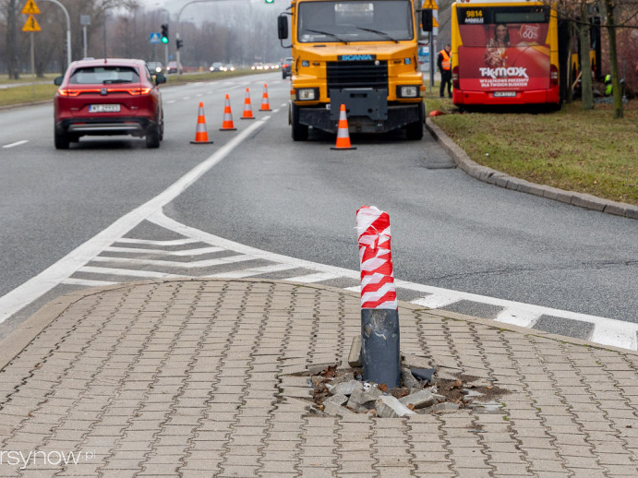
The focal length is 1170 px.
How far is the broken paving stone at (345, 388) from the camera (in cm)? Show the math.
Edges: (329, 391), (362, 385)
True size ≈ 15.0 cm
Apparent size = √((362 − 329)² + (391 − 385)²) = 34 px
Distance = focal length × true size ÷ apparent size = 1170 × 15.0 ÷ 34 = 516.2 cm
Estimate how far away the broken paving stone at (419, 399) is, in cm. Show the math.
Edges: (405, 405), (434, 393)
True size ≈ 13.5 cm
Apparent size = √((434 − 405)² + (405 − 393)²) = 31 px
Distance = focal length × true size ÷ apparent size = 1170 × 13.5 ÷ 31 = 509.5 cm
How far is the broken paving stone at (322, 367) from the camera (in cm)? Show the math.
Edges: (306, 367), (338, 364)
True size ≈ 15.8 cm
Apparent size = √((338 − 306)² + (367 − 364)²) = 32 px
Distance = focal length × true size ÷ apparent size = 1170 × 15.8 ÷ 32 = 577.7 cm
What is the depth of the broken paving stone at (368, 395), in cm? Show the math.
Edges: (350, 394), (382, 394)
True size ≈ 13.8 cm
Apparent size = 382 − 350 = 32 px
Distance = focal length × true size ÷ apparent size = 1170 × 13.8 ÷ 32 = 504.6 cm
